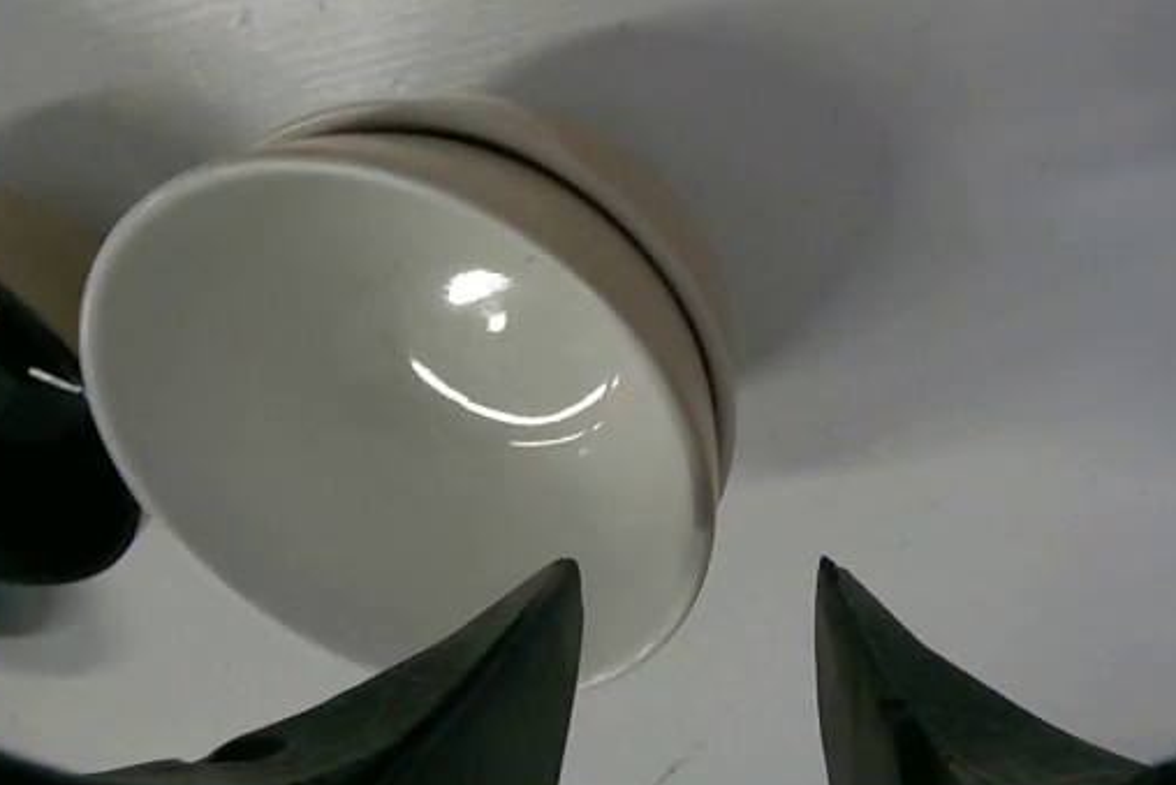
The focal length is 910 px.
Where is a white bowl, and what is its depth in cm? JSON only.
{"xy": [392, 378], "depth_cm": 21.5}
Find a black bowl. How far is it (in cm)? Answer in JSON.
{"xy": [52, 510], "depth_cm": 25.7}
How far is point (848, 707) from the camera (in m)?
0.102
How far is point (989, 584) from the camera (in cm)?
26.8
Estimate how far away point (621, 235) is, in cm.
15.4
